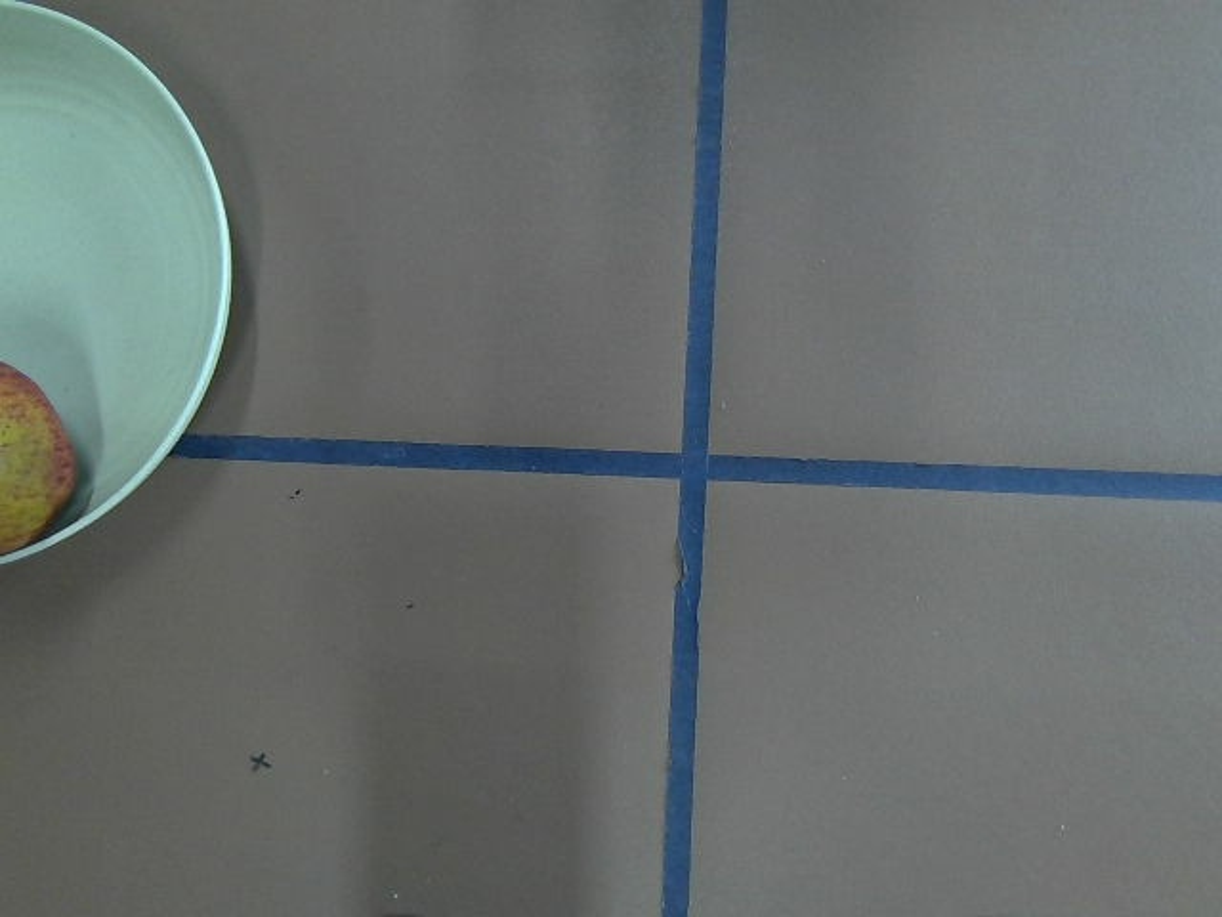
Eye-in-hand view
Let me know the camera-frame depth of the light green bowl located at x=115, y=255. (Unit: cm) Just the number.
36.3

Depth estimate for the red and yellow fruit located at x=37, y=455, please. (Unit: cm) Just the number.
32.3

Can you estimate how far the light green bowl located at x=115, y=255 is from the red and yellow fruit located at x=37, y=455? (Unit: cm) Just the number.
9.2

